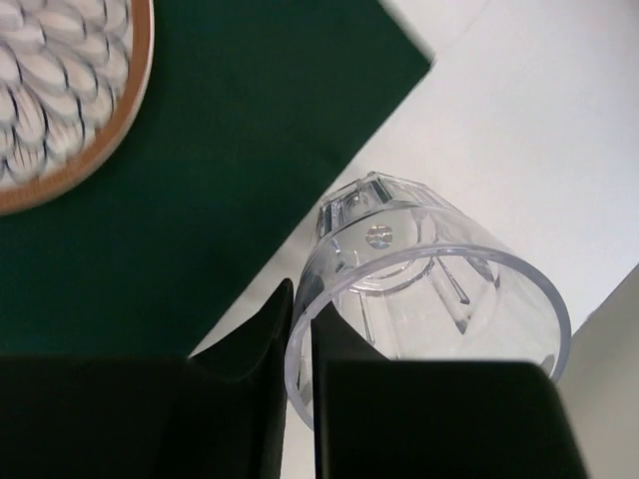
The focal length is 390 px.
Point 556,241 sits 36.9 cm from the camera.
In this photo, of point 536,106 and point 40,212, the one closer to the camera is point 40,212.
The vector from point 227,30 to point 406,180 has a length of 16.3 cm.
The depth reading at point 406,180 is 30.5 cm.
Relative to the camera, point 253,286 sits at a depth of 29.5 cm.
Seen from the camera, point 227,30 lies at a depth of 23.7 cm.
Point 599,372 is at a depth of 42.4 cm.
